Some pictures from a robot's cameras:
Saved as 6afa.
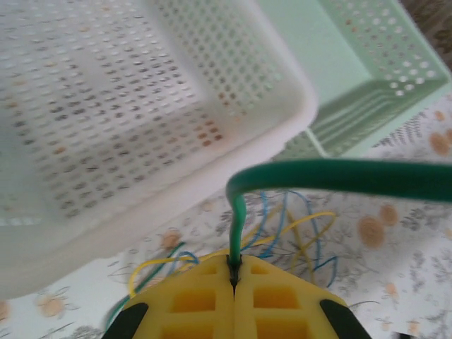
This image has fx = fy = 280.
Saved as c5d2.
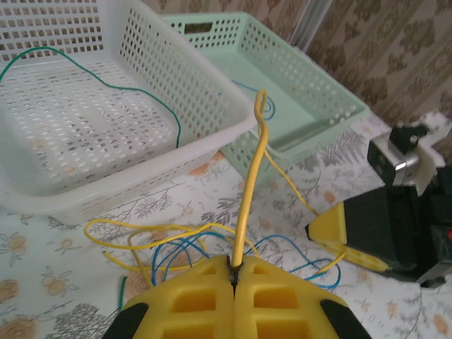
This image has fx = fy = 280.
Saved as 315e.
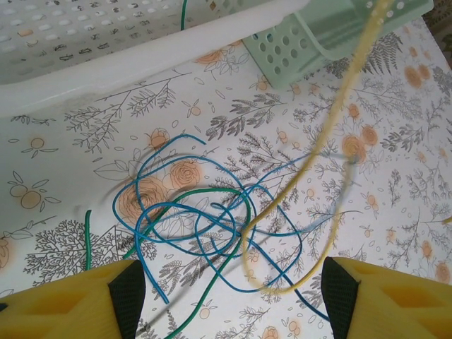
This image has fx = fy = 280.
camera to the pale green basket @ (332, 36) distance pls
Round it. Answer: 38cm
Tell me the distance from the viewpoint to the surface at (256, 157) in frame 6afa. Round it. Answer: 19cm
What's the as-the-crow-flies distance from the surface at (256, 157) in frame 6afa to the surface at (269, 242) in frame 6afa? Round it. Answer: 13cm
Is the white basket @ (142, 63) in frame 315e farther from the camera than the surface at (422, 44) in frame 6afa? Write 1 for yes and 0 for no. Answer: 0
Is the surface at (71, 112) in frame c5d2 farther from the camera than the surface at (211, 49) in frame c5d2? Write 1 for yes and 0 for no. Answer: 0
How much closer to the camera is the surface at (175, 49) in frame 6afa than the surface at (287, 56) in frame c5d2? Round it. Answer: 22cm
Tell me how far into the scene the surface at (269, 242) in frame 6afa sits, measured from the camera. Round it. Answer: 29cm
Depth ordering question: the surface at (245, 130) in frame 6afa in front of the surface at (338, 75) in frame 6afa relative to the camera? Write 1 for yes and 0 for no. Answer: 1
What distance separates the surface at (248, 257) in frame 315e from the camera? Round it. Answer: 25cm
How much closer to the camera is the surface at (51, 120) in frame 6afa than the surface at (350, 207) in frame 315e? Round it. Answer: 6cm
